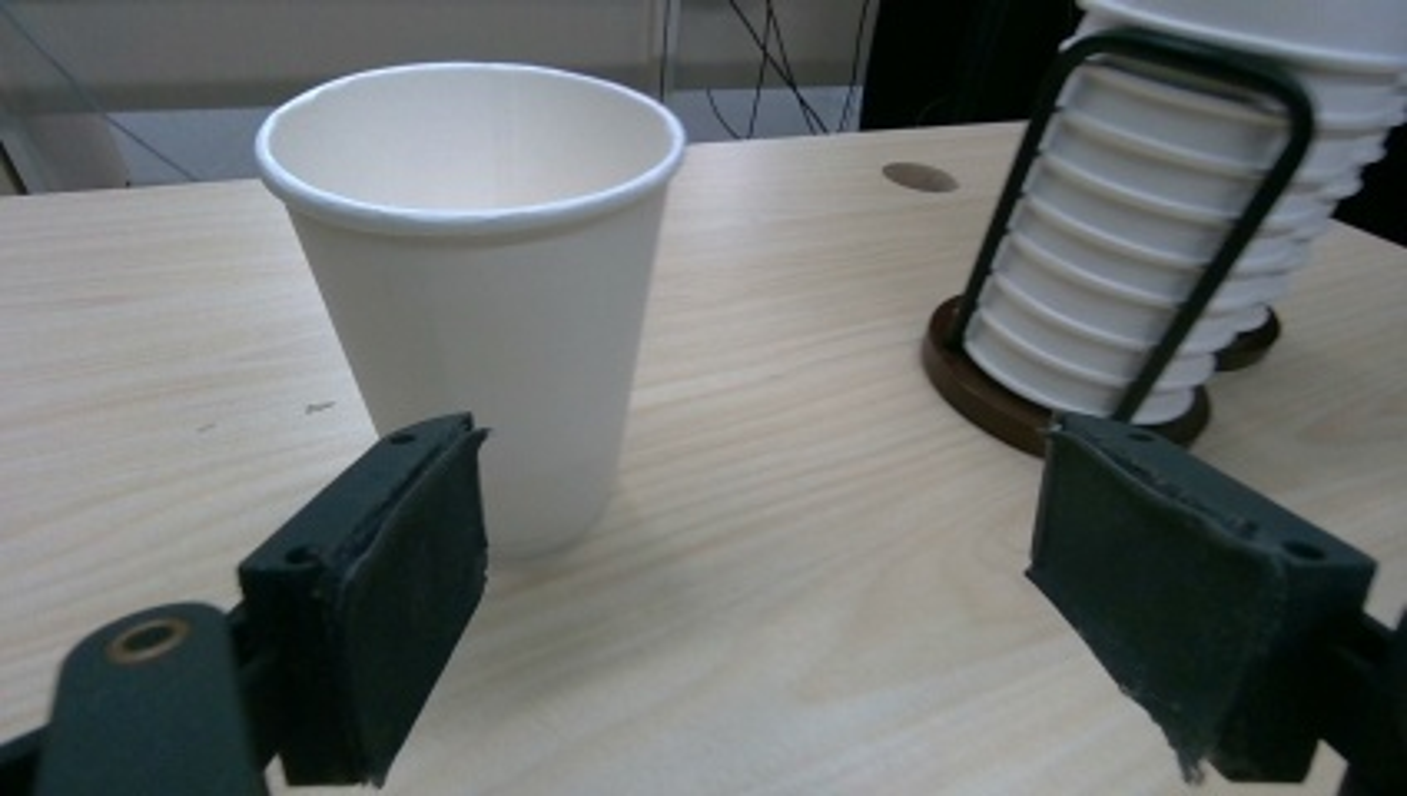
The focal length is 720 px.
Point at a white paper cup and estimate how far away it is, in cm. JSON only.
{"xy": [466, 177], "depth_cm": 18.9}
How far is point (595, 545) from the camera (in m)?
0.205
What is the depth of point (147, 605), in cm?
17.6
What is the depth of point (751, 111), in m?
1.720
